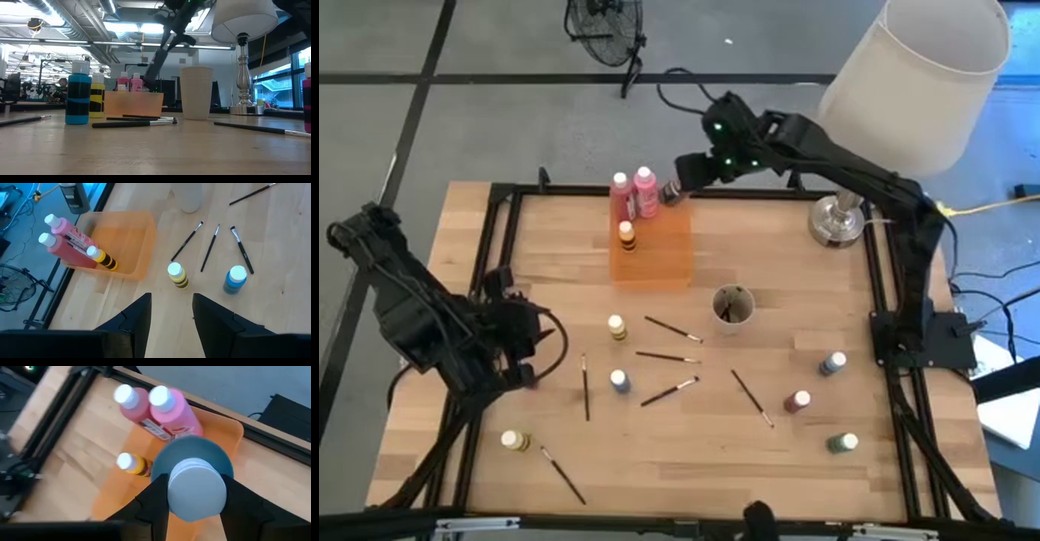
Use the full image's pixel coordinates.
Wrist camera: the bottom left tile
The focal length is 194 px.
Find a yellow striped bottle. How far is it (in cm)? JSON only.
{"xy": [131, 464], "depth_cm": 30.7}
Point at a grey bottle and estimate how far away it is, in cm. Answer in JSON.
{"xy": [193, 477], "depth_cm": 8.9}
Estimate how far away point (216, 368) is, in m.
1.323
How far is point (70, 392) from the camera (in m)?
0.518
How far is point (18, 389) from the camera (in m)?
1.768
